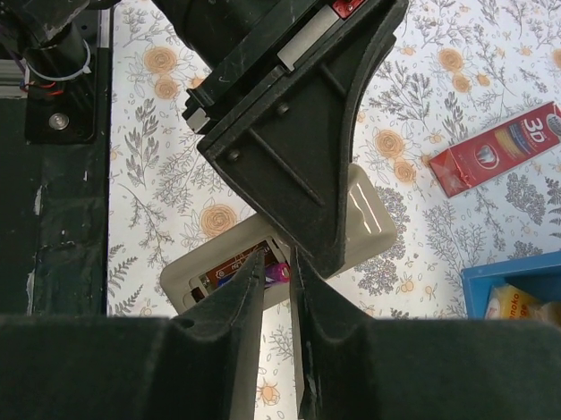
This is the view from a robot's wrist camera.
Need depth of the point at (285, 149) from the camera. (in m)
0.156 m
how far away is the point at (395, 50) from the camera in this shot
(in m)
0.495 m
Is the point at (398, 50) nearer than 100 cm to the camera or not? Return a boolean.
true
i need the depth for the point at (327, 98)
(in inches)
5.9 in
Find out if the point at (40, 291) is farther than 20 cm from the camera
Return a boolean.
true
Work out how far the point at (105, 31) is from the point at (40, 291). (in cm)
31.4 cm
